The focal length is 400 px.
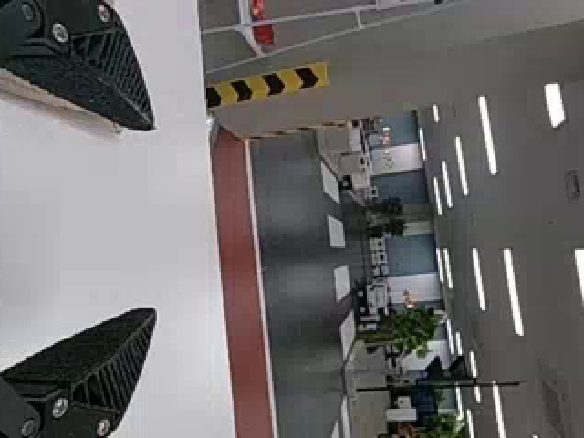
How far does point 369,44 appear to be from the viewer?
6.698 ft

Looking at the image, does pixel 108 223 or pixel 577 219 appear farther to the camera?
pixel 577 219

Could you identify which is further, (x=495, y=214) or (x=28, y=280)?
(x=495, y=214)

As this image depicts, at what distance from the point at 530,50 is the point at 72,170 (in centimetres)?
240.4

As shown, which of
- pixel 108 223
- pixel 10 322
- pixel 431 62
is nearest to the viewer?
pixel 10 322

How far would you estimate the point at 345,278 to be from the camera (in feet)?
25.838

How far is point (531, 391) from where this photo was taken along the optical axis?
5.478 meters

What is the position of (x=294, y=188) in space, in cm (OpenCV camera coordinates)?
(3.6, -36.6, 482.9)

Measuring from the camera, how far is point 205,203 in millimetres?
497

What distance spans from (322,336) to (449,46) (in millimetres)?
3979

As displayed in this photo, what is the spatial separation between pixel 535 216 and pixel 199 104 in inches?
198.78

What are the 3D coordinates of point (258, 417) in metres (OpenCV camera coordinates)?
(-0.239, 1.408, 2.819)

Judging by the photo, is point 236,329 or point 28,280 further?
point 236,329

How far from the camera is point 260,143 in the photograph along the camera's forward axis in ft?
12.219

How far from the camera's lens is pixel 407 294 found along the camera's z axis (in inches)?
390.04

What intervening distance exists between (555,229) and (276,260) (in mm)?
2955

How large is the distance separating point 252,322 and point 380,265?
762.4 centimetres

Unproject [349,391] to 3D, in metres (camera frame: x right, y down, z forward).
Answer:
(0.913, 2.738, 6.248)

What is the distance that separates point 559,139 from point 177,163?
4.256m

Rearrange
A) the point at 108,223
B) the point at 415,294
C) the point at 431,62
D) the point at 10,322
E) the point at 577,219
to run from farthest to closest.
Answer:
1. the point at 415,294
2. the point at 577,219
3. the point at 431,62
4. the point at 108,223
5. the point at 10,322

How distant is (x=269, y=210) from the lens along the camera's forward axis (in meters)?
3.715

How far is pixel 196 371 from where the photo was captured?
0.428m

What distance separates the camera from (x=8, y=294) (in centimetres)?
24.6
